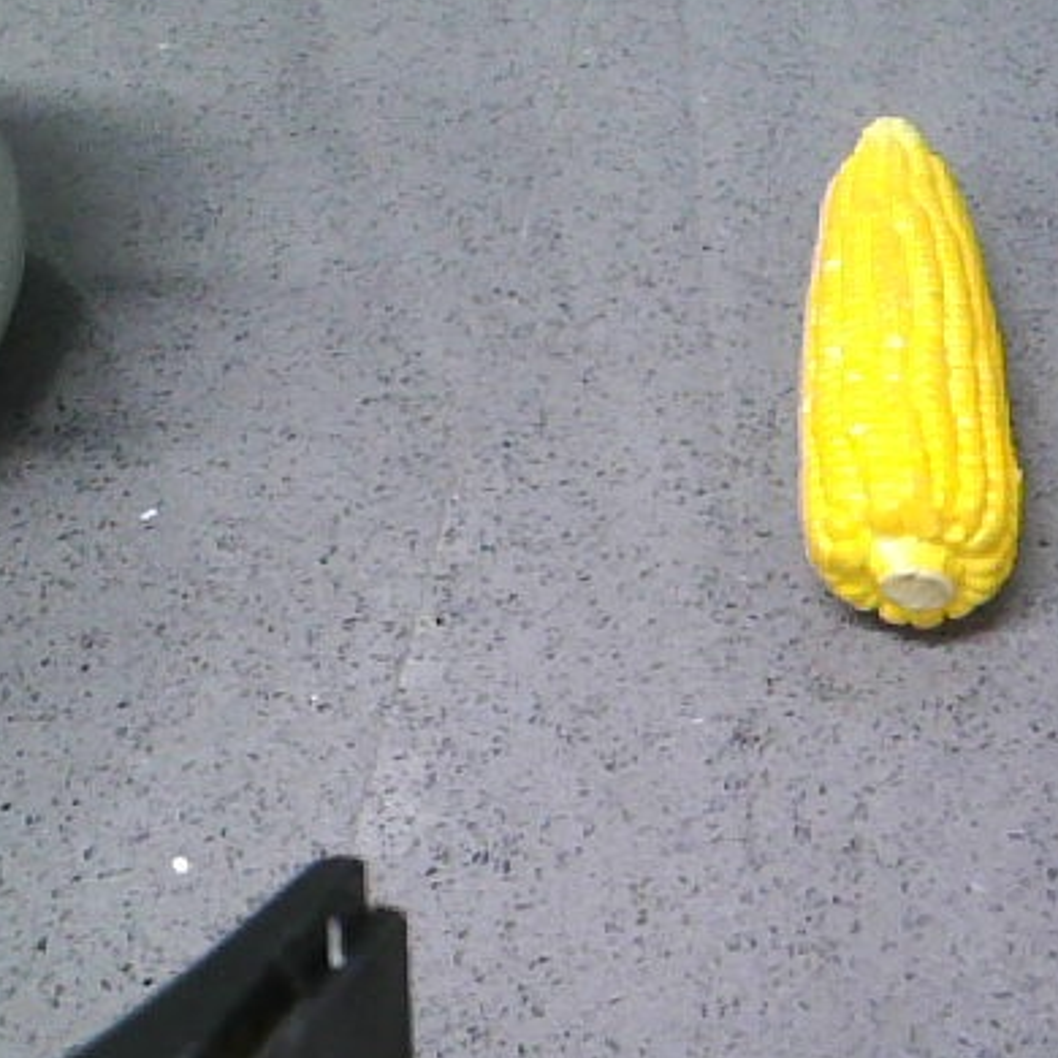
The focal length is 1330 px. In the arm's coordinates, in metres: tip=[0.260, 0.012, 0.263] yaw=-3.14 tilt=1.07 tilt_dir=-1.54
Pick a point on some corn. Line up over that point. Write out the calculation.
Corn: at (907, 432)
Spot straight below the gripper: below the picture
Error right in the picture ≈ 0.033 m
Error up in the picture ≈ 0.167 m
Picture right, in the arm's axes = (cos(yaw), sin(yaw)) = (cos(-3.14), sin(-3.14)) = (-1.000, -0.002)
Picture up, in the arm's axes = (-sin(yaw), cos(yaw)) = (0.002, -1.000)
Move = error right × picture right + error up × picture up = 0.033 × (-1.000, -0.002) + 0.167 × (0.002, -1.000) = (-0.033, -0.167) m
Target = tip + move = (0.260, 0.012) + (-0.033, -0.167) = (0.227, -0.155) m
Distance to move = √((-0.033)² + (-0.167)²) = 0.170 m
Lined up to begin with (within 0.02 m)? 0.170 ≥ 0.02, so no
